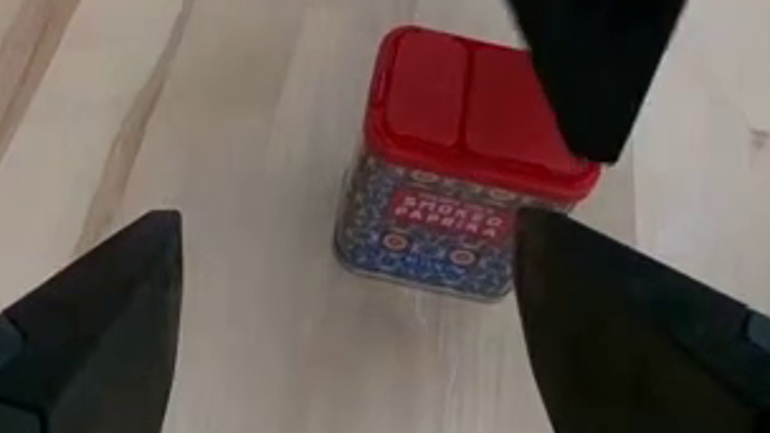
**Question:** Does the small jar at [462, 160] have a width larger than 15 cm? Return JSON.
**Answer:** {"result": false}

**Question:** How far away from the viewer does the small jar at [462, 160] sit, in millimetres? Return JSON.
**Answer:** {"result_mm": 222}

